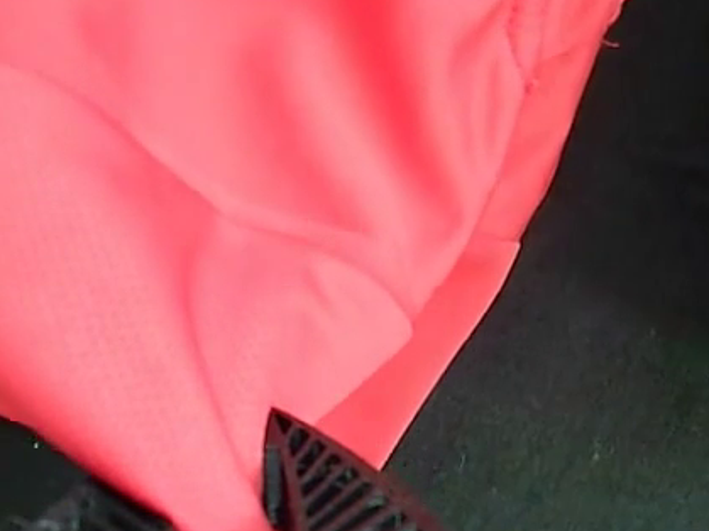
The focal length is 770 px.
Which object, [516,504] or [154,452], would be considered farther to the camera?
[516,504]

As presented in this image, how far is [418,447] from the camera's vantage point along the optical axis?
0.669ft

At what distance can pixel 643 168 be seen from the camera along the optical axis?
0.673ft

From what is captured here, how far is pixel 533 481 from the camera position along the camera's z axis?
0.211 metres

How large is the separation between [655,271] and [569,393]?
38 millimetres

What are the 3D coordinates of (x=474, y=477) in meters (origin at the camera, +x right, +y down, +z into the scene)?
(0.032, 0.057, 0.208)

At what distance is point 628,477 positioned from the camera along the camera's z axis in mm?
215

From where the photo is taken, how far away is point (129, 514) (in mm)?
98

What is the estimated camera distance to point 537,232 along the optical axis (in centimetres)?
20.2

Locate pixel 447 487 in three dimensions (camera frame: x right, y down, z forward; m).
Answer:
(0.025, 0.059, 0.207)

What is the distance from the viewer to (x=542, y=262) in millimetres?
204

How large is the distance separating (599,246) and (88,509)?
151mm

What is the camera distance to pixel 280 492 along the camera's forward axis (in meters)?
0.112

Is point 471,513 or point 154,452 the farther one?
point 471,513

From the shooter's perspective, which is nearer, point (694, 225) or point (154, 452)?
point (154, 452)

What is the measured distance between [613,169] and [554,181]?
1.5cm

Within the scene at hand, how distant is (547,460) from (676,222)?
0.070m

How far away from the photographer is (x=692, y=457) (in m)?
0.218

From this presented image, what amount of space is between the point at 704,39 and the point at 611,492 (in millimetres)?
119

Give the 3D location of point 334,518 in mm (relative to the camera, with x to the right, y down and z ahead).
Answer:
(-3, 33, 99)

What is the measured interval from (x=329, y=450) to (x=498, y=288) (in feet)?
0.326
